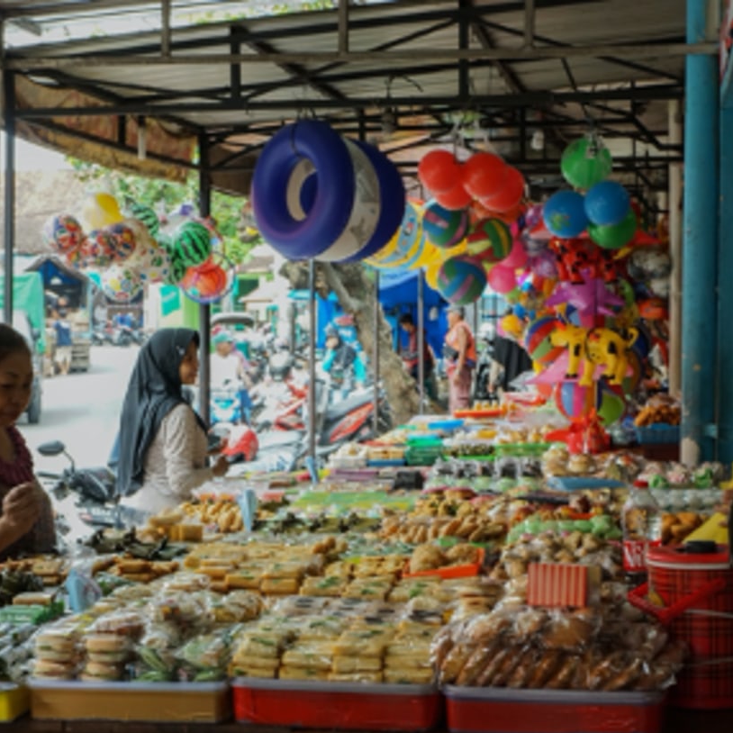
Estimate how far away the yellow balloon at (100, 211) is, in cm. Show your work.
Edge pixels: (82, 217), (124, 217)
Physical size: about 29.8 cm
Size in the image = 124 - 82 = 42 px
Focal length: about 1310 px
Depth = focal length * physical size / size in the image = 1310 * 29.8 / 42 = 929.5 cm
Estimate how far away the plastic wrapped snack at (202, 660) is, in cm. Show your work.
Edge pixels: (175, 656), (229, 656)
Physical size: about 12.5 cm
Size in the image = 229 - 175 = 54 px
Depth = focal length * physical size / size in the image = 1310 * 12.5 / 54 = 303.2 cm
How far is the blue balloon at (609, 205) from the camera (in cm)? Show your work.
Edge pixels: (583, 203), (630, 203)
Physical size: about 30.7 cm
Size in the image = 630 - 583 = 47 px
Depth = focal length * physical size / size in the image = 1310 * 30.7 / 47 = 855.7 cm
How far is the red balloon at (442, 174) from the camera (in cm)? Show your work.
Edge pixels: (440, 149), (440, 193)
Physical size: about 29.7 cm
Size in the image = 193 - 149 = 44 px
Depth = focal length * physical size / size in the image = 1310 * 29.7 / 44 = 884.2 cm
